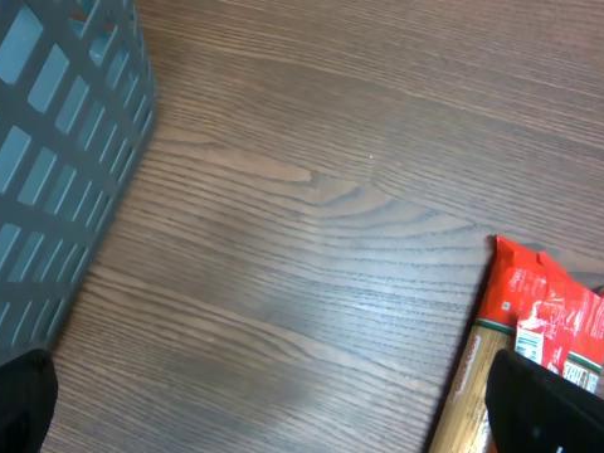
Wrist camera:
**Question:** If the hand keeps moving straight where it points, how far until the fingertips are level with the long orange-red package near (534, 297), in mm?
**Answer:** 154mm

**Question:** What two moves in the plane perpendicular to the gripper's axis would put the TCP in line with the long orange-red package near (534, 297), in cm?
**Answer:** right 18.0cm, down 8.9cm

